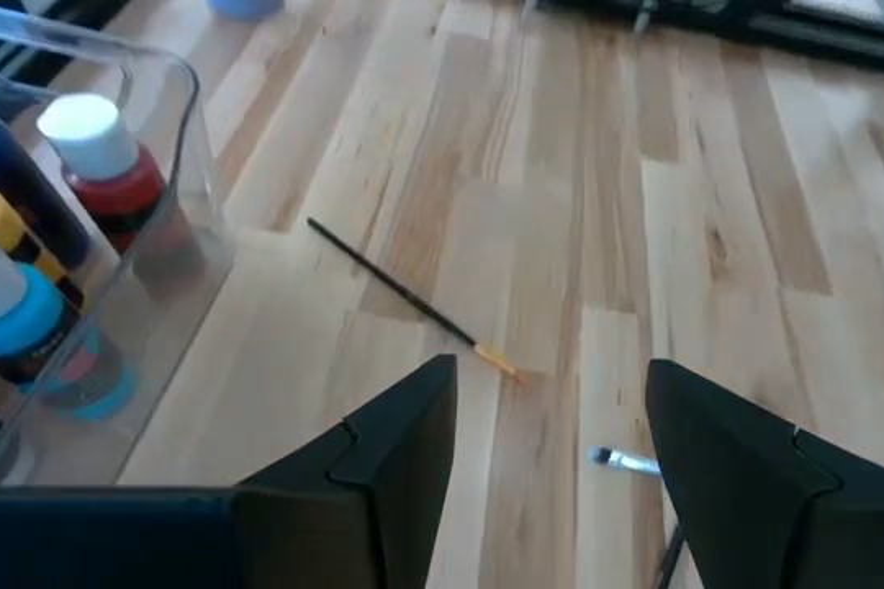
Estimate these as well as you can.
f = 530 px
> gripper has to go right for the thin paintbrush? Yes or no?
No.
> how far forward must the claw go to be level with the thin paintbrush
No need to be exact.
Roughly 16cm.
